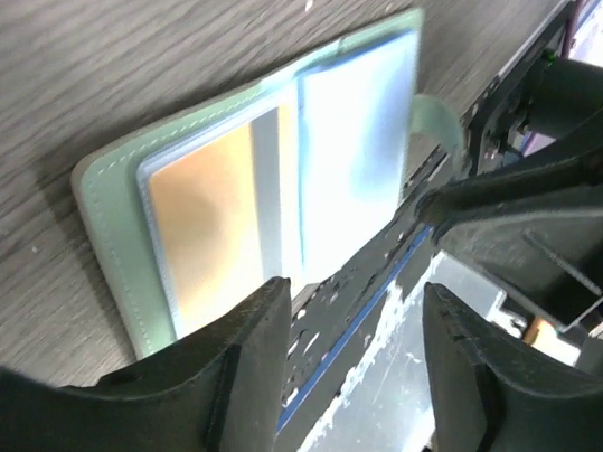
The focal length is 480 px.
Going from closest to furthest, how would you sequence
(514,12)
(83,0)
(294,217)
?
(83,0) < (294,217) < (514,12)

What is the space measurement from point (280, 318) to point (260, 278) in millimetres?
46

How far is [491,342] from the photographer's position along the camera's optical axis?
0.087m

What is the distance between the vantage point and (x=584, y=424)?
0.043 meters

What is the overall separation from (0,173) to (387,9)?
145 millimetres

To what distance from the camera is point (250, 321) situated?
4.22 inches

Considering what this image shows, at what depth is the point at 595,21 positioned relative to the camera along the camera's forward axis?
51.0 cm

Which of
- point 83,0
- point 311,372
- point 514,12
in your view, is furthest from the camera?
point 514,12

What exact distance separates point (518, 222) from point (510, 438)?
0.131 m

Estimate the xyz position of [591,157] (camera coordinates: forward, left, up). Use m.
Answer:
(0.191, -0.123, 0.029)

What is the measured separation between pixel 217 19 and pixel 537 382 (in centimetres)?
11.3

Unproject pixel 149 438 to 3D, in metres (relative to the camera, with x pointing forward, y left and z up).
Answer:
(0.055, 0.017, -0.023)

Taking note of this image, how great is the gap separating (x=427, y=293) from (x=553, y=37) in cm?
33.7

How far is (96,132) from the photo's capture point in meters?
0.116

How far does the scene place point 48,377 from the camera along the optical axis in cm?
13.3

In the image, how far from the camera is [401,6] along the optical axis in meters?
0.193

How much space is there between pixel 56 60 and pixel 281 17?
66 mm

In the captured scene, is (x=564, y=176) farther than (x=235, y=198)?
Yes

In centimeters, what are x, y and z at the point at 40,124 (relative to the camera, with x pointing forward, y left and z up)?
(10.6, 5.3, 2.1)

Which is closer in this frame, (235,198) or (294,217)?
(235,198)

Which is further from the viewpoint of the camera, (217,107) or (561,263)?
(561,263)

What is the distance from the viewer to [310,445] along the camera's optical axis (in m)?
0.309

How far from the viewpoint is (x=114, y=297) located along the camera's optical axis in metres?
0.138
